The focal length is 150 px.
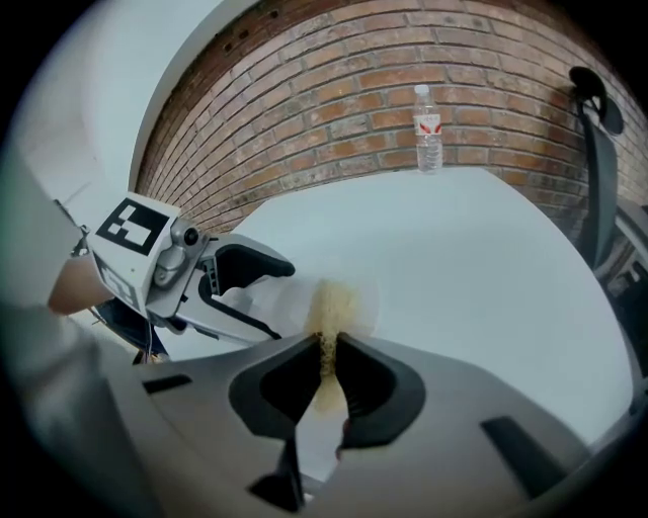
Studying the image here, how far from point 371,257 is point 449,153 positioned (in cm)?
45.5

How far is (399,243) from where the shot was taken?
0.652 feet

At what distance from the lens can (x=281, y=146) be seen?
0.45 m

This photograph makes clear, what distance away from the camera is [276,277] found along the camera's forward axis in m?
0.22

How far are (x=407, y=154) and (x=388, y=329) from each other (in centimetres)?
48.6

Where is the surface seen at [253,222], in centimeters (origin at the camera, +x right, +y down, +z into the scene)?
(-24.1, -12.0, 45.7)

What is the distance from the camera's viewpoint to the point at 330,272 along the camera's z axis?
0.20m

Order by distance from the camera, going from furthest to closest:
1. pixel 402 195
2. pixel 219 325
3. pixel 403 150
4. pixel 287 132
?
1. pixel 287 132
2. pixel 403 150
3. pixel 402 195
4. pixel 219 325

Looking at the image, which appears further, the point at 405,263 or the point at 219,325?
the point at 405,263

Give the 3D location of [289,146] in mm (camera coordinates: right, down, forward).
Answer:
(-135, -388, 446)

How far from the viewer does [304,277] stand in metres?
0.21

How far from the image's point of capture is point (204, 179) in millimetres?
624

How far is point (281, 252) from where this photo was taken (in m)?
0.27

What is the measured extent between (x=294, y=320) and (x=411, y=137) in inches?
20.92

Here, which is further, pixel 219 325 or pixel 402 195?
pixel 402 195

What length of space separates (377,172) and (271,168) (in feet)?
1.28

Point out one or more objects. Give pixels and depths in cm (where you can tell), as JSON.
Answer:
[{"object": "plate", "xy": [288, 298], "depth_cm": 18.7}, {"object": "sponge", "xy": [331, 303]}, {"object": "clear water bottle", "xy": [428, 127]}, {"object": "brick wall", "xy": [333, 91]}]

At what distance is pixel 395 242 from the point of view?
0.20 m
